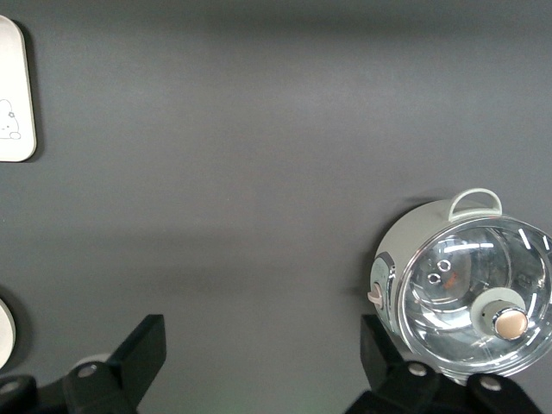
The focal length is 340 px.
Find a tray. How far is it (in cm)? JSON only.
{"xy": [13, 95], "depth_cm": 53.1}
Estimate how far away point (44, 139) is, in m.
0.546
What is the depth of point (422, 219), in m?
0.489
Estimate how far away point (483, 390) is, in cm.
9.3
